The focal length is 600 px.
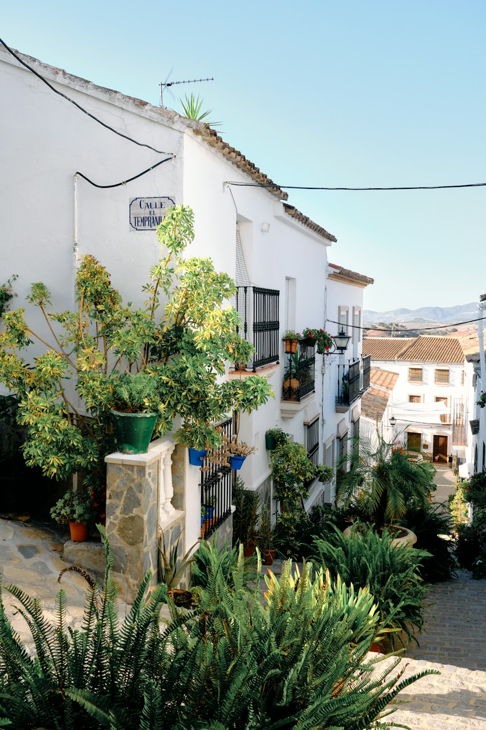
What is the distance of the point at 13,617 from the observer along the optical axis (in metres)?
5.09

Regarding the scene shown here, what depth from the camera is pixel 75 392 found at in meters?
7.23

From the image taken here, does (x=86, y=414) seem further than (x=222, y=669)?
Yes

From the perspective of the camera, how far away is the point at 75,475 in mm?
7227

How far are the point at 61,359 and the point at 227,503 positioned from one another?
3746mm

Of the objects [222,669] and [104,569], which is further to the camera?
[104,569]

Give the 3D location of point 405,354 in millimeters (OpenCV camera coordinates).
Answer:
(11317, -761, 41812)

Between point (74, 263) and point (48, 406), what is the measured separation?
76.0 inches

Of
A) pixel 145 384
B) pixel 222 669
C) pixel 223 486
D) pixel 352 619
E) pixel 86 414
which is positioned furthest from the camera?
pixel 223 486

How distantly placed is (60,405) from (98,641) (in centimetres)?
337

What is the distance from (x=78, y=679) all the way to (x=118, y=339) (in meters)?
3.48

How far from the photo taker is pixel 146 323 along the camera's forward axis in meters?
6.26

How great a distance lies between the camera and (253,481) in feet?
32.7

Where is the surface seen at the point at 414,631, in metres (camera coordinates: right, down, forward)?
(2.24, 3.49, 7.86)

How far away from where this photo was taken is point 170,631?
130 inches

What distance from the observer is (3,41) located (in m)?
5.94

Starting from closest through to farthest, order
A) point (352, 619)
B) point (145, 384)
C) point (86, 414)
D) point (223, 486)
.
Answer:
point (352, 619) → point (145, 384) → point (86, 414) → point (223, 486)

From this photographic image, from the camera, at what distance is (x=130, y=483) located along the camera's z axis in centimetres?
577

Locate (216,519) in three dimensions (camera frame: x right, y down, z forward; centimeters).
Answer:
(-35, 210, 819)

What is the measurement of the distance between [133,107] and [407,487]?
287 inches

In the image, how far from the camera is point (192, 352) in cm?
622

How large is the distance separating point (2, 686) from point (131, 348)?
347 cm

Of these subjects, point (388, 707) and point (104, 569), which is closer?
point (388, 707)
